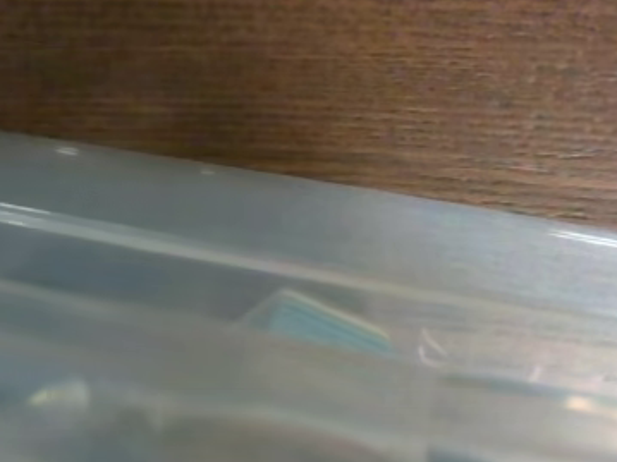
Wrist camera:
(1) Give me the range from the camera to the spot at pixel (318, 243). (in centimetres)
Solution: 12.1 cm
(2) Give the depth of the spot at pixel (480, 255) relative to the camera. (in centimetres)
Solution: 11.8 cm
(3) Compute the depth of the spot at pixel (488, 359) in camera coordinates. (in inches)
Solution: 4.9 in
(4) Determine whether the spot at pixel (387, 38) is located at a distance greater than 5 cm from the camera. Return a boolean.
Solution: true
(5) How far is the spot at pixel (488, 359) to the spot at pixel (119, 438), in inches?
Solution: 3.4 in
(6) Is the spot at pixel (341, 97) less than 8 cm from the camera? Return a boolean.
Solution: false
